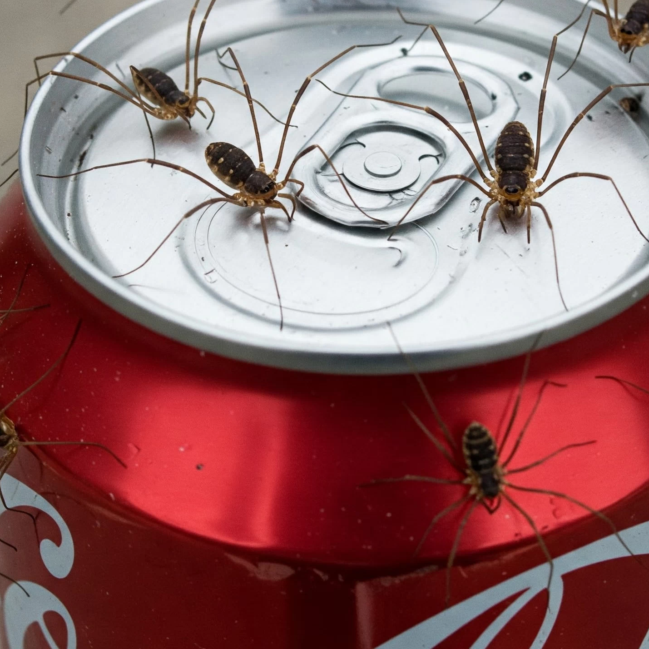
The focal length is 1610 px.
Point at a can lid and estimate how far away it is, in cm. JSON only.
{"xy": [377, 170], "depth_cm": 13.1}
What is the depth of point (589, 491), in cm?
11.3
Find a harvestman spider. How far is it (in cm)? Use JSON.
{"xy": [513, 156], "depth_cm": 12.6}
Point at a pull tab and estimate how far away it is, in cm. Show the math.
Location: (403, 139)
Endpoints: (306, 205), (494, 73)
Span in the image = √((494 - 306)² + (205 - 73)²) = 230 px
Physical span ≈ 1.9 cm
Depth = focal length × physical span / span in the image = 1610 × 1.9 / 230 = 13.3 cm
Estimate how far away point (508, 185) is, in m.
0.12
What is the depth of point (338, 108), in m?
0.14
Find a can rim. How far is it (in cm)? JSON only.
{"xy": [359, 359], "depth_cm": 10.9}
